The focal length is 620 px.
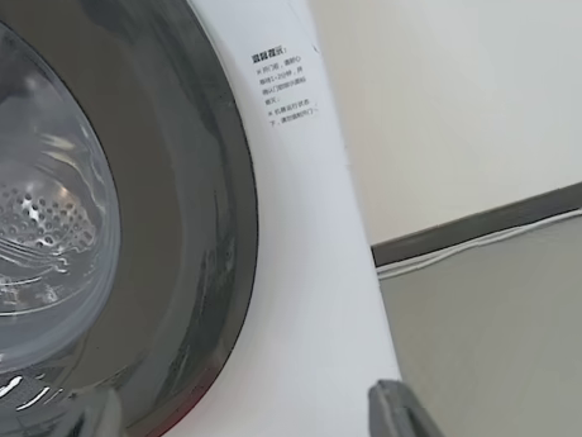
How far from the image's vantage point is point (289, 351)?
1.605ft

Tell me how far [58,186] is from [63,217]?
2.4 centimetres

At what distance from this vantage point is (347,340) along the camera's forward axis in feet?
1.608

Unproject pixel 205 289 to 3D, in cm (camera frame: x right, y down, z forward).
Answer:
(-5.7, 4.8, 41.5)

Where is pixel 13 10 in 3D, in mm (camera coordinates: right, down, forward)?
(-154, -115, 346)

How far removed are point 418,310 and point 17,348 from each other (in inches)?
22.78

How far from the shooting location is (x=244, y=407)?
511 mm

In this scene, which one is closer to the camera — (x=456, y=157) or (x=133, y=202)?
(x=133, y=202)

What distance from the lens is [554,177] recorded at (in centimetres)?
97.2

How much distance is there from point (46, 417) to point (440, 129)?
67.3 cm

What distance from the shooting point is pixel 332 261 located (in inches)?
17.98

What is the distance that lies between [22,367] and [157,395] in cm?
11.5

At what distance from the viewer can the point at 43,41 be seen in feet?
1.161

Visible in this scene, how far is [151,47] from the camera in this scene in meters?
0.350

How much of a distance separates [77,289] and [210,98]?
0.640 feet

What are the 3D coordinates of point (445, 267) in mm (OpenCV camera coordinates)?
(232, 77, 955)

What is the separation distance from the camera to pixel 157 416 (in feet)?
1.511

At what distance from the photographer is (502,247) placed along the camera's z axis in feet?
3.136

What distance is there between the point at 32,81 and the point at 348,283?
26.3 centimetres

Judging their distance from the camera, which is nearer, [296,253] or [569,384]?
[296,253]
